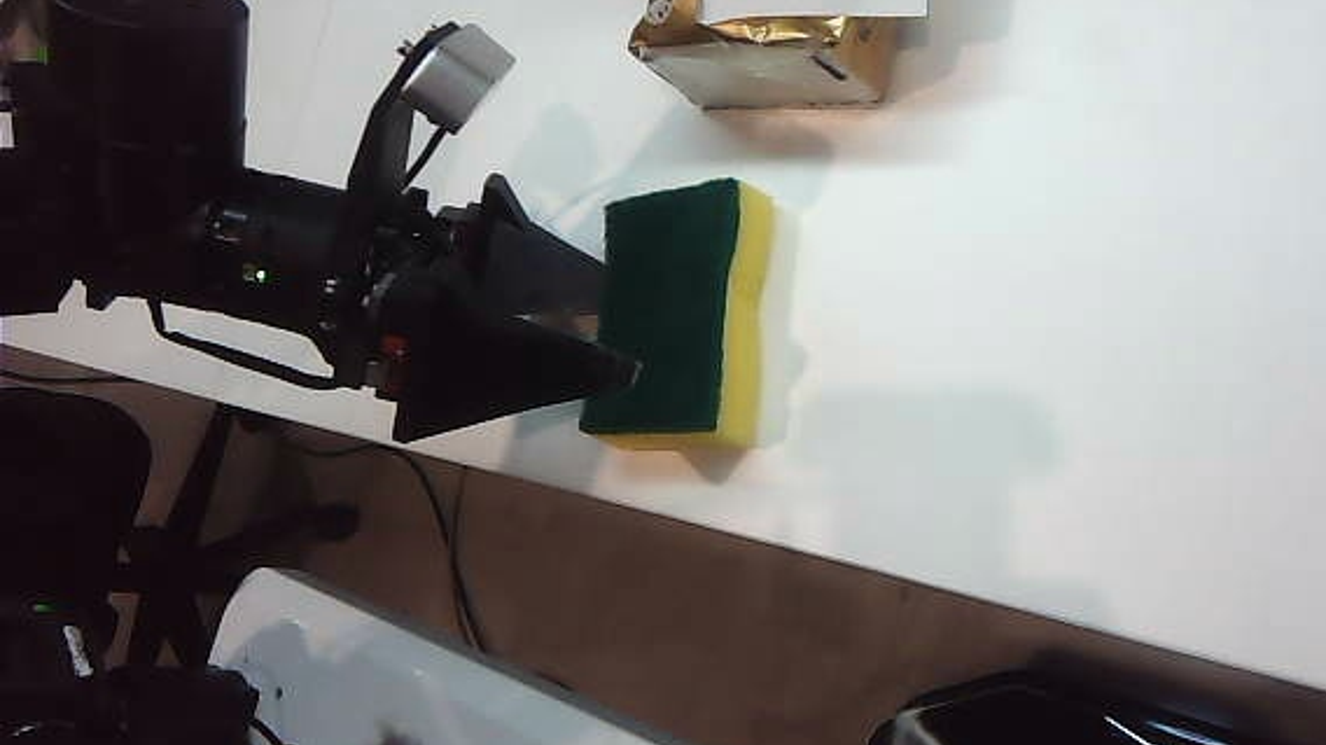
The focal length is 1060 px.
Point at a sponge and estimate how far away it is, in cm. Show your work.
Pixel: (687, 251)
Endpoints: (667, 448), (688, 187)
Span in pixels = sqrt((688 - 667)**2 + (448 - 187)**2) = 262 px
Actual span ~ 10.6 cm
Depth = focal length * actual span / span in pixels = 1060 * 10.6 / 262 = 42.9 cm
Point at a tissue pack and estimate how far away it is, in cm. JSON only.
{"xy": [764, 59], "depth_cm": 40.8}
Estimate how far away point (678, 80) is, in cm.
45.6
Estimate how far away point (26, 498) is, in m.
1.64
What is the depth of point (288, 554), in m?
1.98
